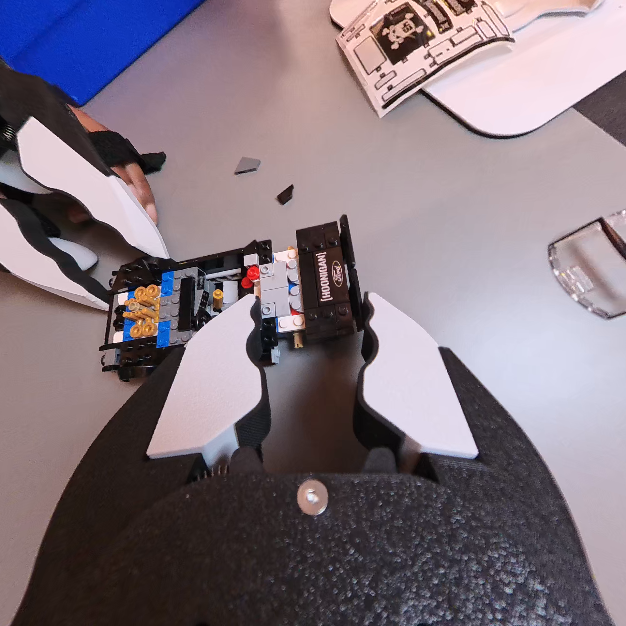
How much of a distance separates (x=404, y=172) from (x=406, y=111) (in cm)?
5.5

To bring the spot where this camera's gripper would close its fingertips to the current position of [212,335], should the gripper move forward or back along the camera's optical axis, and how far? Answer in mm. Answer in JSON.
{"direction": "back", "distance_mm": 47}

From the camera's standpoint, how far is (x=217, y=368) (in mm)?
83

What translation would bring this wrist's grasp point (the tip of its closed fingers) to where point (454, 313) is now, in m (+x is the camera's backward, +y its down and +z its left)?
(-0.004, 0.009, -0.080)

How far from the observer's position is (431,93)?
19.0 cm

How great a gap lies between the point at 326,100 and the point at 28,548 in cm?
36.4

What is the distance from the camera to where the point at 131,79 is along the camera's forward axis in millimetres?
272

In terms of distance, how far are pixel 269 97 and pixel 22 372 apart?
291 millimetres

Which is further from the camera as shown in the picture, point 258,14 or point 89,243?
point 258,14

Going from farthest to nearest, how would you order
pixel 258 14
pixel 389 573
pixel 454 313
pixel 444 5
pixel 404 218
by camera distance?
pixel 258 14 → pixel 444 5 → pixel 404 218 → pixel 454 313 → pixel 389 573

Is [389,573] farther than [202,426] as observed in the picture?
No

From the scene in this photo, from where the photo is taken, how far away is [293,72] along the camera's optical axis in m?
0.230

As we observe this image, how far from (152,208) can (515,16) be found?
0.987ft

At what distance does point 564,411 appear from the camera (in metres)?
0.126

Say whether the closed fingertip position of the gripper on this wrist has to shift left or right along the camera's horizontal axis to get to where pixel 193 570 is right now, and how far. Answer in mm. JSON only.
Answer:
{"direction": "left", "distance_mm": 18}

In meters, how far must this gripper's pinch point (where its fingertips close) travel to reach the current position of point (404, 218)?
0.084

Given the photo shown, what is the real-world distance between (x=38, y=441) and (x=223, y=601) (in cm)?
22.1

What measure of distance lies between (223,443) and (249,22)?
0.381 m

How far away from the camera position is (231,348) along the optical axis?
0.091 m

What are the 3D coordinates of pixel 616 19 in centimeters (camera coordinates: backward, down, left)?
(-17.7, -19.9, -20.5)

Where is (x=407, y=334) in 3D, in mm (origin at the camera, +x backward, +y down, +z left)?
(-98, 8, -35)

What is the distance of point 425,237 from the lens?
16.4 cm

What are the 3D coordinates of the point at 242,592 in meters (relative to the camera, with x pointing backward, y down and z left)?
(-0.039, 0.042, 0.010)

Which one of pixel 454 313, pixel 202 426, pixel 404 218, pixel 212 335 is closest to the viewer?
pixel 202 426

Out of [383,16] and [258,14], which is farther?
[258,14]

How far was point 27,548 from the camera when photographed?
0.510 feet

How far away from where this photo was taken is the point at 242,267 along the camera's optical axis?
0.542ft
